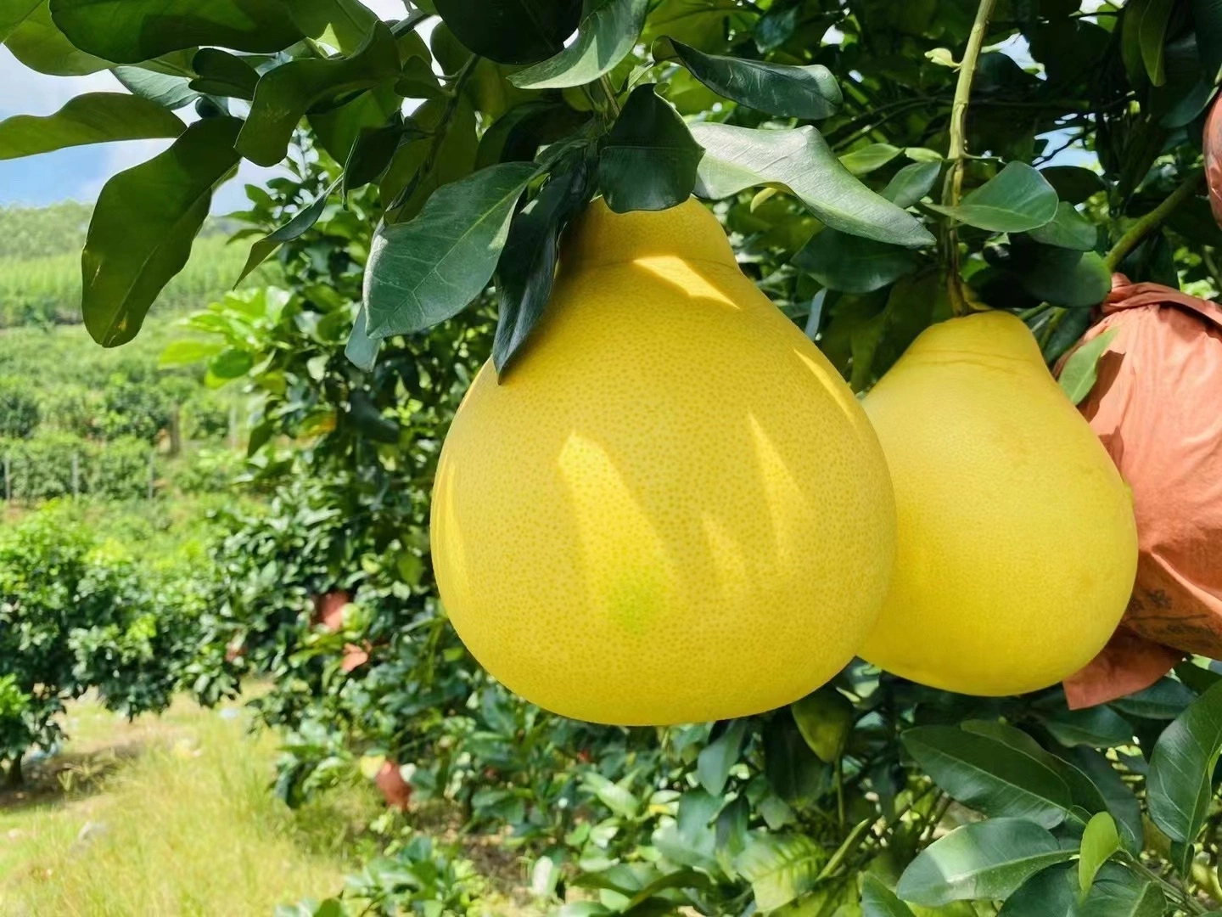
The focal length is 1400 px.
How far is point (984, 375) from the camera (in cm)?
63.0
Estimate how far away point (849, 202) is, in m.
0.482
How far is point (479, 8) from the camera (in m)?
0.516
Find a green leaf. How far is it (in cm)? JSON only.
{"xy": [802, 177], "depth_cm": 49.2}
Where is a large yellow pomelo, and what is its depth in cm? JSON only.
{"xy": [660, 493], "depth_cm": 49.1}
